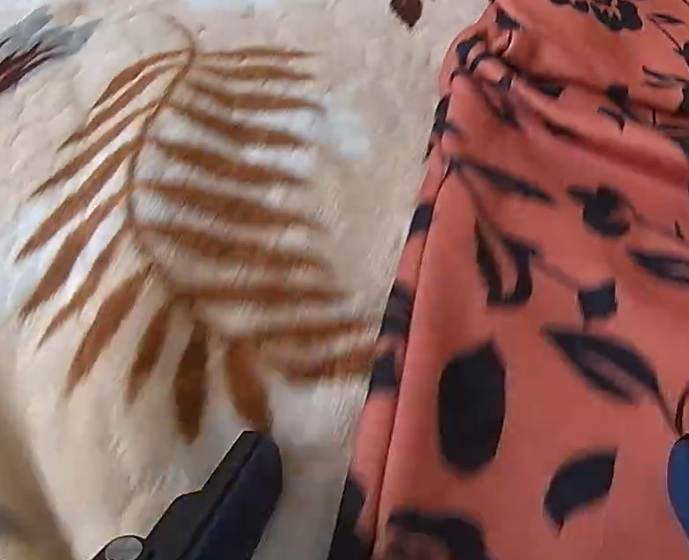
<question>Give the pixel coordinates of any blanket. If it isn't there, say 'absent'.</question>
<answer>(75,215)</answer>
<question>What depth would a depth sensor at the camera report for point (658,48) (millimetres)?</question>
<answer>199 mm</answer>
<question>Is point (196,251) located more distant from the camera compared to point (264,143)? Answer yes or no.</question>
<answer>No</answer>
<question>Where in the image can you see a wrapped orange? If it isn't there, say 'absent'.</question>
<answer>absent</answer>
